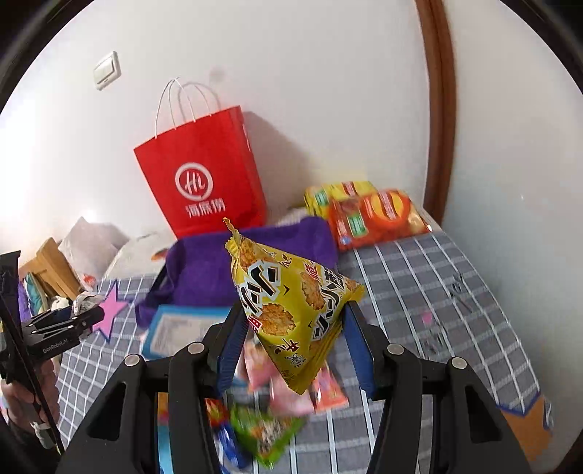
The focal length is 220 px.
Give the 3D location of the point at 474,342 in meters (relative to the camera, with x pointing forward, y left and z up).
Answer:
(0.213, -0.243, -0.128)

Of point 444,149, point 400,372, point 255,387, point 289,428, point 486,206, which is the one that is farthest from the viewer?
point 444,149

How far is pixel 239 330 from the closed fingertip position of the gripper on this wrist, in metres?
0.044

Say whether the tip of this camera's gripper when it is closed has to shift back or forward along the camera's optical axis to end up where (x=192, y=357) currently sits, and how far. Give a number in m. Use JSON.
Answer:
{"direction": "back", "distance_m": 0.062}

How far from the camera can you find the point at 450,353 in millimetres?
216

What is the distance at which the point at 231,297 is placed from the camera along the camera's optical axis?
0.357 m

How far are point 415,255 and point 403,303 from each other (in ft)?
0.376

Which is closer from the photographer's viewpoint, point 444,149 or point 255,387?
point 255,387

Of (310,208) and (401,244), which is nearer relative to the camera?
(401,244)

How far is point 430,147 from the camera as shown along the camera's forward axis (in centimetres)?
48.1

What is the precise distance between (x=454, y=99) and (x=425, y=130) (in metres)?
0.130

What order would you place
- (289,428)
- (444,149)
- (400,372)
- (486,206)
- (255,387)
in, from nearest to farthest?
(400,372) → (289,428) → (255,387) → (486,206) → (444,149)

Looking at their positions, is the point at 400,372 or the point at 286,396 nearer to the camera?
the point at 400,372

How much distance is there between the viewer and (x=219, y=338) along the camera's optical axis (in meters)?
0.080

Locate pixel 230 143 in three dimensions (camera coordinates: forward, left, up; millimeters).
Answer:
(362, 120, 189)

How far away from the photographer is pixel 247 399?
0.225m

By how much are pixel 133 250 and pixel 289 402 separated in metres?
0.611

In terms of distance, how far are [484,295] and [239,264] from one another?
14.85 inches

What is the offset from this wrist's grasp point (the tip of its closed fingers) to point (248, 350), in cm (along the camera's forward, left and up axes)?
(8.1, 5.0, -6.9)

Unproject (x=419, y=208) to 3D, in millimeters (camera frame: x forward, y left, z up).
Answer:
(485, -300, 99)

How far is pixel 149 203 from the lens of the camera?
1.772ft

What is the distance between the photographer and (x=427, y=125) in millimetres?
448

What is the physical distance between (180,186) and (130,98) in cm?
29.5

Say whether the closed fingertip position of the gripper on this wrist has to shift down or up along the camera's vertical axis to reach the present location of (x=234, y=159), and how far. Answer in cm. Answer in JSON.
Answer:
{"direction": "up", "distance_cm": 20.1}

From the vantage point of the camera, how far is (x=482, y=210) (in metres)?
0.383

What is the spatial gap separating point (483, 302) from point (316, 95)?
51.3 centimetres

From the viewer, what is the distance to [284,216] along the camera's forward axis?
21.19 inches
